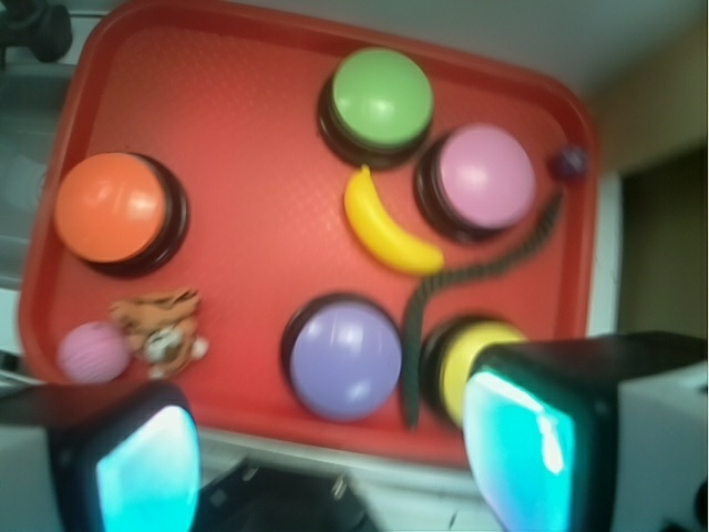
How far is the surface at (326, 412) from the surface at (151, 128)? Roughly is fine. Don't use digits.
=> Two hundred thirty-six millimetres.
How far is the surface at (214, 22) from the surface at (403, 239)? Roughly is fine. Don't use digits.
=> Two hundred seventeen millimetres.
How far is the surface at (374, 375) from the surface at (170, 58)? Roughly is fine. Don't use digits.
=> Two hundred seventy-five millimetres.
In this picture, how far from the camera is the surface at (214, 22)? Roughly is fine. Don't use digits.
=> Two hundred sixty-four millimetres.
Tell me the distance between the camera and the surface at (151, 128). Roughly is fine. Don't use digits.
=> Two hundred fifty-nine millimetres.
Quick sanity check: the surface at (403, 239) more than 100 millimetres out from the camera?
=> Yes.
